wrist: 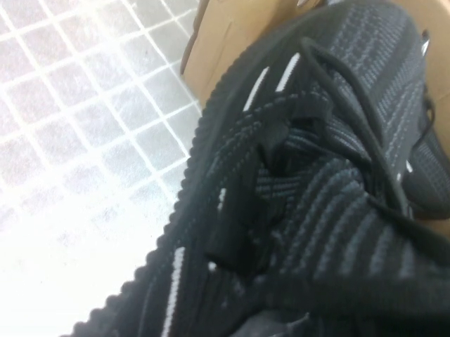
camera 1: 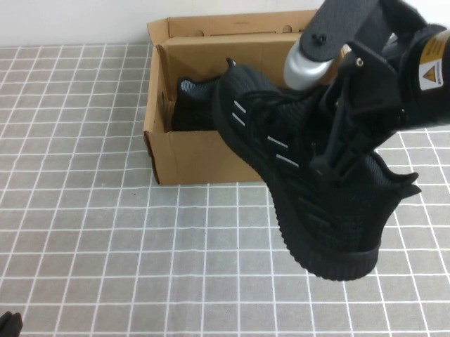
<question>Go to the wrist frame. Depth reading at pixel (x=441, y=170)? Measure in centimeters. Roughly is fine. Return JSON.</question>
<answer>{"estimate_cm": 44}</answer>
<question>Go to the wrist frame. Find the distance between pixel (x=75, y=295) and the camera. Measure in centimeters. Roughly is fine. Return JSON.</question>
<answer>{"estimate_cm": 35}</answer>
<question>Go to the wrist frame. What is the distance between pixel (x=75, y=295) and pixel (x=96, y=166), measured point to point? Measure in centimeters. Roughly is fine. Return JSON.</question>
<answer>{"estimate_cm": 12}</answer>
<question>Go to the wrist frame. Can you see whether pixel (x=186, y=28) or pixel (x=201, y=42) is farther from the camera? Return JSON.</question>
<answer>{"estimate": "pixel (x=186, y=28)"}</answer>
